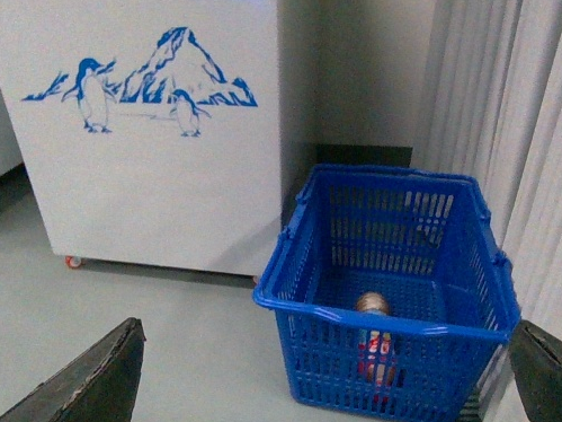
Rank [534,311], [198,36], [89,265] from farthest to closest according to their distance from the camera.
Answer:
[89,265] → [198,36] → [534,311]

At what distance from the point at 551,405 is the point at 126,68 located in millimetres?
771

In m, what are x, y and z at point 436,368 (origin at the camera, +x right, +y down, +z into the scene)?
(0.209, 0.212, 0.589)

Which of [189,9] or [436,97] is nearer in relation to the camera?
[189,9]

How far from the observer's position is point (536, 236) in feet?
1.715

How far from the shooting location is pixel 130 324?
0.092 metres

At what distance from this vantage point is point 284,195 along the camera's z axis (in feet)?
2.764

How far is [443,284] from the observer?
903mm

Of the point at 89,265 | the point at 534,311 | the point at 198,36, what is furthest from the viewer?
the point at 89,265

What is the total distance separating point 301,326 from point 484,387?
1.002 ft

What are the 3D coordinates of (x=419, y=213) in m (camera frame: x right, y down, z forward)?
(0.278, 0.006, 0.898)

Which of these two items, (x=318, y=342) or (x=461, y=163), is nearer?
(x=318, y=342)

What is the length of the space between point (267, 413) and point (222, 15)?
612mm

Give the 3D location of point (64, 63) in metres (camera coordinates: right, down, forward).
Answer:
(-0.358, -0.243, 0.756)

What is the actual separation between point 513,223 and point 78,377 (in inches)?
24.70

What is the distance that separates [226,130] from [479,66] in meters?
0.493

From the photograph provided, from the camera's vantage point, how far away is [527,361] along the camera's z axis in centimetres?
9.1

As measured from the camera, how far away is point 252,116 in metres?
0.744

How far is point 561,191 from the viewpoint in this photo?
465mm

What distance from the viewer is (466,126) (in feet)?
2.996

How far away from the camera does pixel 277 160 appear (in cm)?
77.6

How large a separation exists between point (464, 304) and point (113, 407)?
0.745 m

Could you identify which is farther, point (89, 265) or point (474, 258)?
point (89, 265)
